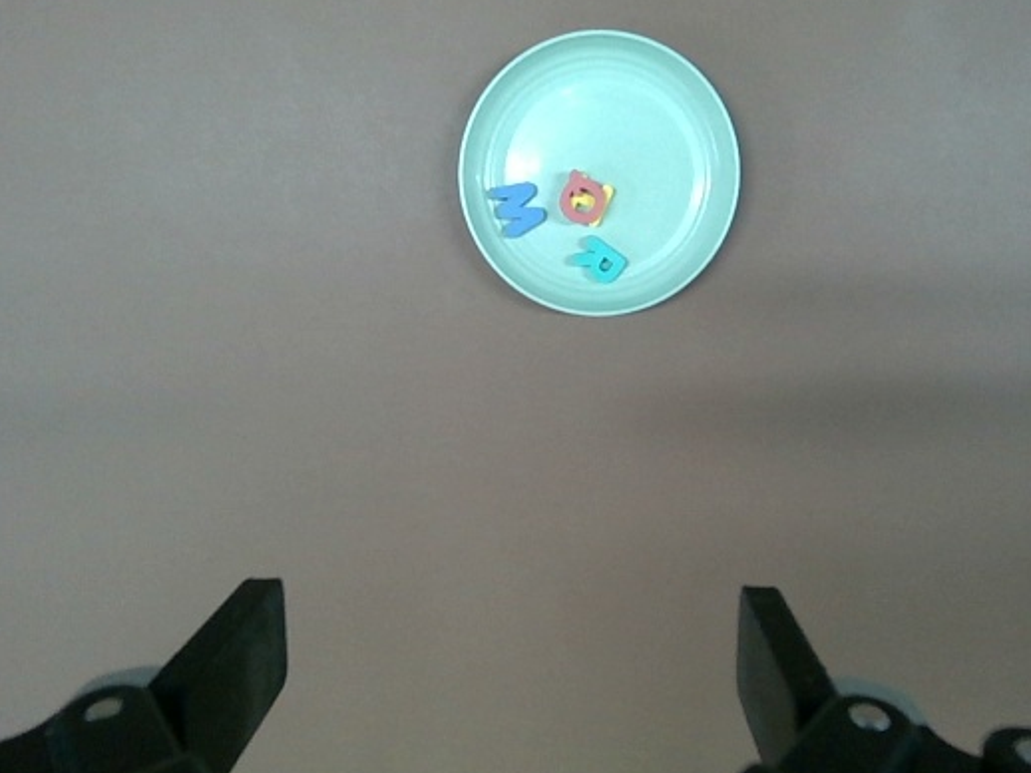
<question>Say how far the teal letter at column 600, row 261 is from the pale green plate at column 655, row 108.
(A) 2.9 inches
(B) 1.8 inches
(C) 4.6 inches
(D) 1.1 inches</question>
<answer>C</answer>
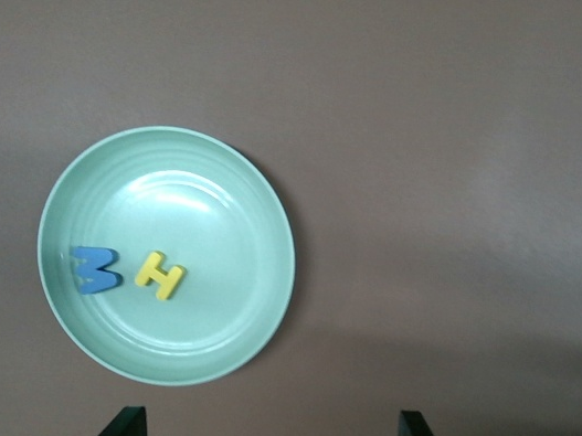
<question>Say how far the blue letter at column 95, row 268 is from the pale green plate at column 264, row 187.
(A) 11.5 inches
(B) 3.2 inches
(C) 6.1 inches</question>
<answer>C</answer>
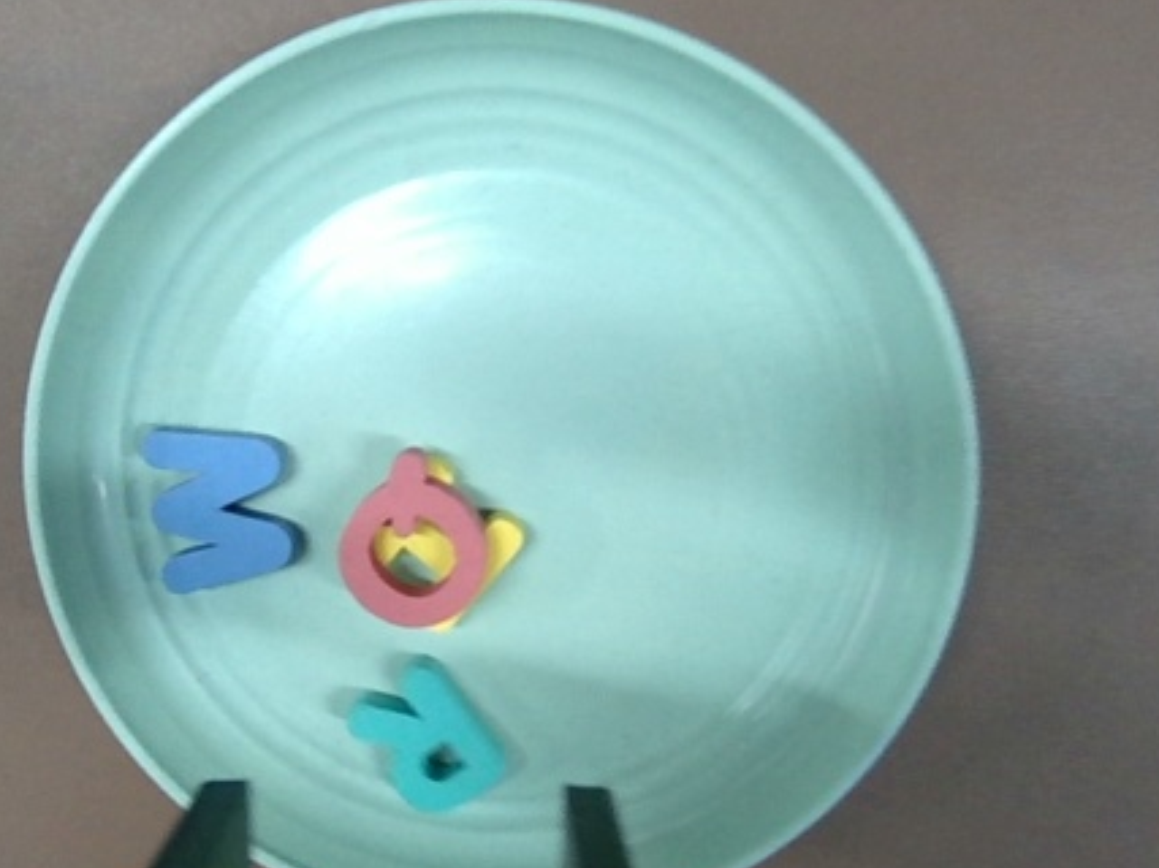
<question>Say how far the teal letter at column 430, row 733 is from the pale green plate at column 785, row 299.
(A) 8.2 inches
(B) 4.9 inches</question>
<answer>B</answer>
